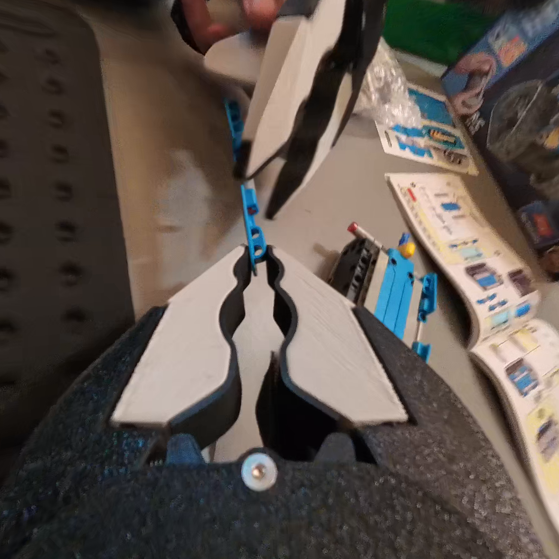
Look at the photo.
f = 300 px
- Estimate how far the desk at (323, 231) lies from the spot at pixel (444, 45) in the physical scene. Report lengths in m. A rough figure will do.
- 0.41 metres
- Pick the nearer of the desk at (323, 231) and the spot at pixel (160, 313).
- The spot at pixel (160, 313)
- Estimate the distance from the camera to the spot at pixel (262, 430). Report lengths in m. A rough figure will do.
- 0.17 metres
